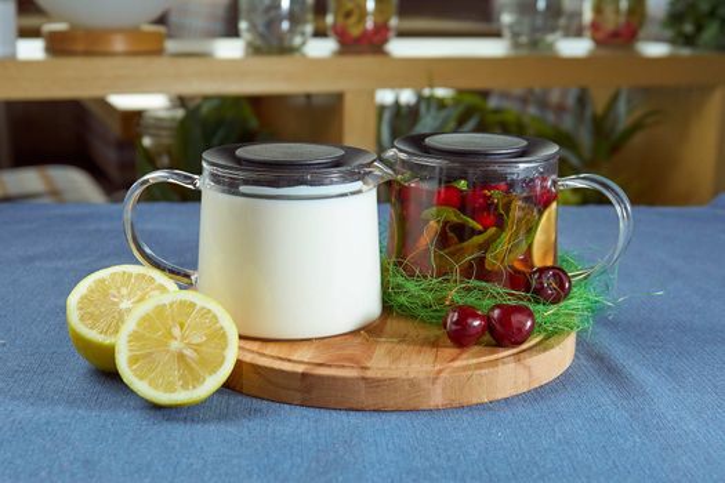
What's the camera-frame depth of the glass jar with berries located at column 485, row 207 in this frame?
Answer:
43.1 inches
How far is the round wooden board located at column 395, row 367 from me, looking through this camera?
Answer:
40.2 inches
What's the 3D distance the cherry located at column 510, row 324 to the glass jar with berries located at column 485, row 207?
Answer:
3.2 inches
